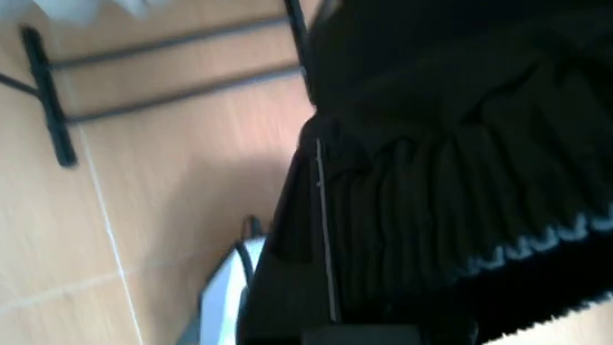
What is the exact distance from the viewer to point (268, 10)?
1.156 metres

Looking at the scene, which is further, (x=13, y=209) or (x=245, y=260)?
(x=13, y=209)

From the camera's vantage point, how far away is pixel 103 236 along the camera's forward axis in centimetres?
103.8

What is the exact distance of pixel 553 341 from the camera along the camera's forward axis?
132.3cm

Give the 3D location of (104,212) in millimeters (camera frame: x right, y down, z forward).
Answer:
(-580, 115, 1042)

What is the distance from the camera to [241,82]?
1.129 metres

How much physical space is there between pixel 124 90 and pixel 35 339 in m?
0.727

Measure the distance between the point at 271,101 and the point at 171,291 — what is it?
2.111 ft

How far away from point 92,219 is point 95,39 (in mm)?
524

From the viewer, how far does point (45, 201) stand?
1.015 m

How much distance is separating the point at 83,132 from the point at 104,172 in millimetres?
130

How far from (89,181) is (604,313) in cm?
185.0

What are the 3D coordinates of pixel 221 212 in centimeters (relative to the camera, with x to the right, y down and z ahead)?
(-25.7, 12.1, 110.4)

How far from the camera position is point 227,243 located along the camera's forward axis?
1101 millimetres

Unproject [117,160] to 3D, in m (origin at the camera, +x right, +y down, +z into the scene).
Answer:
(-0.550, -0.036, 1.057)

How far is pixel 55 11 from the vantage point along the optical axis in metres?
0.948

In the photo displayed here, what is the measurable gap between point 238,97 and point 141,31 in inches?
13.54

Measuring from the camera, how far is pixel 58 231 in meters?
1.016

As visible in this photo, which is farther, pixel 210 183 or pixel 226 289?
pixel 210 183

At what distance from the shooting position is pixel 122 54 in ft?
3.499

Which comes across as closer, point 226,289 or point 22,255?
point 226,289
